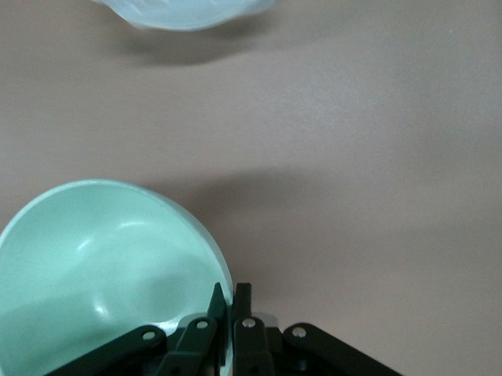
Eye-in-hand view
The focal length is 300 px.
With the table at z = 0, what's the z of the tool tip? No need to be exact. 9 centimeters
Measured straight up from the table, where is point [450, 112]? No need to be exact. 0 centimeters
